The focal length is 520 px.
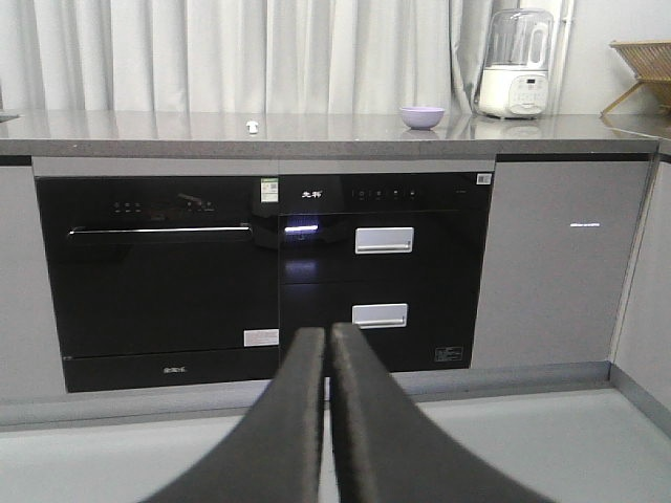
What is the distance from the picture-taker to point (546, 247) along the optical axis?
150.3 cm

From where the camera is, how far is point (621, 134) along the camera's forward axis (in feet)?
4.908

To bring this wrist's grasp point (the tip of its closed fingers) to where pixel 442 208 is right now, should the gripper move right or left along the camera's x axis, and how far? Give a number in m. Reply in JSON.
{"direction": "right", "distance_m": 0.327}

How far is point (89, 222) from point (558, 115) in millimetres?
1643

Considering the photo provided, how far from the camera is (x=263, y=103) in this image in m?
1.887

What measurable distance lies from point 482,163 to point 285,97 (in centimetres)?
80.3

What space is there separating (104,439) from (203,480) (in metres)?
1.590

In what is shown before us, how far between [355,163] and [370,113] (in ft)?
2.125

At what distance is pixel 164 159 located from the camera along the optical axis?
1.279 meters

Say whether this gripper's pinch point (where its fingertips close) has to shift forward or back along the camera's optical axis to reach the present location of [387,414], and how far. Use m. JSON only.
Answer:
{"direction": "back", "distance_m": 0.040}

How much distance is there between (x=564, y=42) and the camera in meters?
1.917

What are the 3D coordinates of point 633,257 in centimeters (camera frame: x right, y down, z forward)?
(91.0, 7.7, 154.1)

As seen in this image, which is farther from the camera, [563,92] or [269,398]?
[563,92]

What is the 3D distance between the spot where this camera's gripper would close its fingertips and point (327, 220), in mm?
1275

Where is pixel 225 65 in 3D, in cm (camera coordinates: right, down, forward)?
(-34.2, -58.1, 183.6)

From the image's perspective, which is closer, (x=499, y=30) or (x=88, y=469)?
(x=88, y=469)

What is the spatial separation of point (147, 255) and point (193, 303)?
18.1 centimetres

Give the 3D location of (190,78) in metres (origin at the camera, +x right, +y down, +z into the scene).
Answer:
(-0.461, -0.530, 1.813)

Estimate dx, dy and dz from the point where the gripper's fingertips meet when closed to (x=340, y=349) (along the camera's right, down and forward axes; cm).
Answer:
(0.3, -0.6, -1.7)

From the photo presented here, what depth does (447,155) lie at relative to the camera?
4.496 feet

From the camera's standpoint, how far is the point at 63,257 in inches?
51.82

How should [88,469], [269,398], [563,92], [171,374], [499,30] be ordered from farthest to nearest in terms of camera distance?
1. [563,92]
2. [499,30]
3. [171,374]
4. [88,469]
5. [269,398]

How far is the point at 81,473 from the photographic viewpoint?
131.6 centimetres

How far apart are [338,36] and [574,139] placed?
869mm

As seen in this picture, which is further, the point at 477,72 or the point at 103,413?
the point at 477,72

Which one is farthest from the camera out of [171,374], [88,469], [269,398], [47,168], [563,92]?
[563,92]

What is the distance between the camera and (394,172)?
137.4cm
